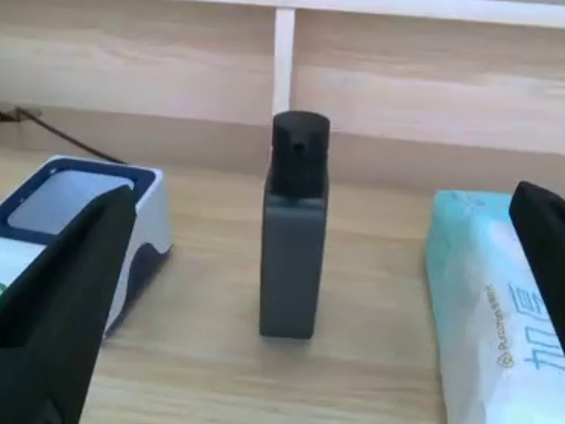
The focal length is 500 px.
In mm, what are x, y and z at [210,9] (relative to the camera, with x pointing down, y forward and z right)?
(-221, 542, -78)

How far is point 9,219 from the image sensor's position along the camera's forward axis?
12.43 inches

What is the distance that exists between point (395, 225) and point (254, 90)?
253mm

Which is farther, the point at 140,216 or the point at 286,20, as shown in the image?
the point at 286,20

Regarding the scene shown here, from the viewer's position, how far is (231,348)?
0.308 meters

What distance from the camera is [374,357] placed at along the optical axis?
302 mm

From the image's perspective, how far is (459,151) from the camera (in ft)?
1.891

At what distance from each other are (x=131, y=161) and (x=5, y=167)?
0.125 meters

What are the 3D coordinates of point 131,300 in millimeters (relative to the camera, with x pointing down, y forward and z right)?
(59, 329, -100)

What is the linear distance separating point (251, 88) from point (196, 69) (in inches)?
2.70

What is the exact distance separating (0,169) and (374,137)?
412 mm

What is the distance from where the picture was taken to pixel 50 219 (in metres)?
0.321

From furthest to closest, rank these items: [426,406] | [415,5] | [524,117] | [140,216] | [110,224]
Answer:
1. [524,117]
2. [415,5]
3. [140,216]
4. [426,406]
5. [110,224]

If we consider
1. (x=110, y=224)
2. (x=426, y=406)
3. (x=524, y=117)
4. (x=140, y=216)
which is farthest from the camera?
(x=524, y=117)

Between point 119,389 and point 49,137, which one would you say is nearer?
point 119,389

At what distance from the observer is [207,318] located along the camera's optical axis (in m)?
0.328

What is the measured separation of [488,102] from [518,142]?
0.210 ft

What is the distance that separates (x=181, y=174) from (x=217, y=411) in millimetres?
282

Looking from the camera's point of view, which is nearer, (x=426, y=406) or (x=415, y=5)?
(x=426, y=406)

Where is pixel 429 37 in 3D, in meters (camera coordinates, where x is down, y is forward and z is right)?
(-0.189, 0.534, 0.159)

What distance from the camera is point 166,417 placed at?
0.874 ft

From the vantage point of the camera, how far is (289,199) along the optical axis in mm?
254

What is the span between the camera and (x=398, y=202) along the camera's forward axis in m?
0.470
